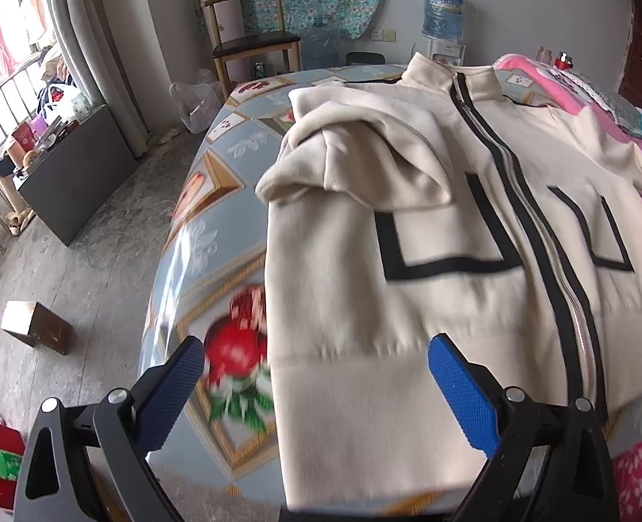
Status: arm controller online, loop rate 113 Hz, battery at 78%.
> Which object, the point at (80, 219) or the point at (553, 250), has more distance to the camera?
The point at (80, 219).
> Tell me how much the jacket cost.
Can't tell its price from the photo.
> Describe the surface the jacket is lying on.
It is lying on a table with a glossy, patterned covering that shows fruit and framed designs.
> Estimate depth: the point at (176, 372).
0.083 m.
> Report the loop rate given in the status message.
The loop rate is 113 Hz.
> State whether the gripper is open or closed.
The grippers in view are open.
